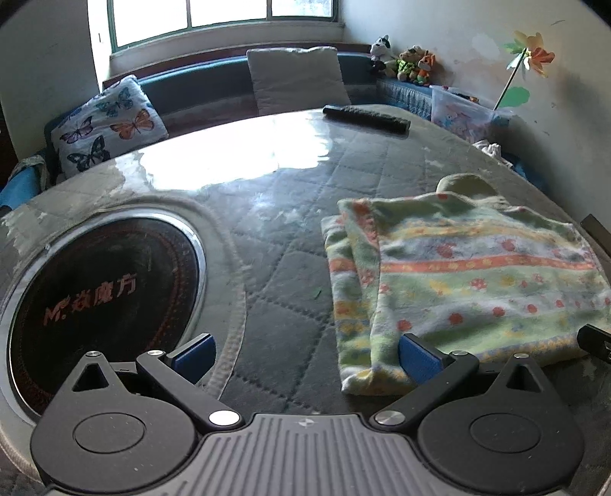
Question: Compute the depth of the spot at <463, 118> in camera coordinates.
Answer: Looks like 45.5 inches.

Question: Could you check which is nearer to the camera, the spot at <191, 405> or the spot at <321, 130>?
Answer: The spot at <191, 405>, it seems.

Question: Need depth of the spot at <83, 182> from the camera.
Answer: Maybe 14.0 inches.

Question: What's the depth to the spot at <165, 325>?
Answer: Maybe 7.2 inches.

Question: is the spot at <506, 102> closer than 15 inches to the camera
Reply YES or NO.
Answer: NO.

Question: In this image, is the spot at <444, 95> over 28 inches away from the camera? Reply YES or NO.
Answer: YES.

